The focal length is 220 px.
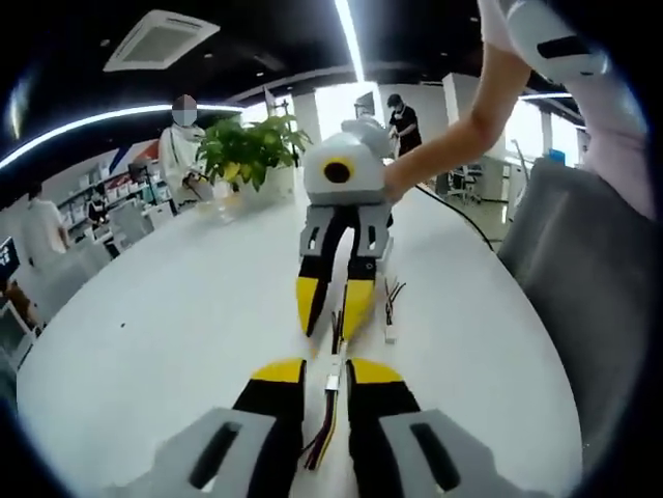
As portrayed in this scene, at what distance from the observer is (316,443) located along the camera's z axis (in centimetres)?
10.9

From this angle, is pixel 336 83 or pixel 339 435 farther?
pixel 336 83

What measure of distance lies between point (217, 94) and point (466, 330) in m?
5.60

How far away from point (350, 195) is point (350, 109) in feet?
17.19

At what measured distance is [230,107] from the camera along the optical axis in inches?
161.06

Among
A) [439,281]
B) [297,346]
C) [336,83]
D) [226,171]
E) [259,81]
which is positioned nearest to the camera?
[297,346]

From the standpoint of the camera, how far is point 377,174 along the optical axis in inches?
7.14

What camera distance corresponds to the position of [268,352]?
0.632ft

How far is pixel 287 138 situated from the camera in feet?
2.02

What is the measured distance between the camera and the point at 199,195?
1.14 m

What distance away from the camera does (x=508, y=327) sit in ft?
0.52

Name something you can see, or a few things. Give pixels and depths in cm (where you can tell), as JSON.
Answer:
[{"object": "white round table", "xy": [188, 311], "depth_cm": 26.0}, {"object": "potted plant", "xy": [249, 150], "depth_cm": 54.7}, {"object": "spare cable", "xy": [391, 311]}, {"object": "small white connector", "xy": [332, 382], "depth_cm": 14.8}, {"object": "grey chair", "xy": [580, 280]}]

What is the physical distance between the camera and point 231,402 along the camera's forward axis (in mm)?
144

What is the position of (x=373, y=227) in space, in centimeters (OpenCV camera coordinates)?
(4.1, -2.7, 19.9)

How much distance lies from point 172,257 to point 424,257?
1.826 ft

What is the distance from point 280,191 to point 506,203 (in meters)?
3.73

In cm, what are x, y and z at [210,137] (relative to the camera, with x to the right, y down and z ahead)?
(-36.1, -36.6, 52.3)

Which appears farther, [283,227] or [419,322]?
[283,227]
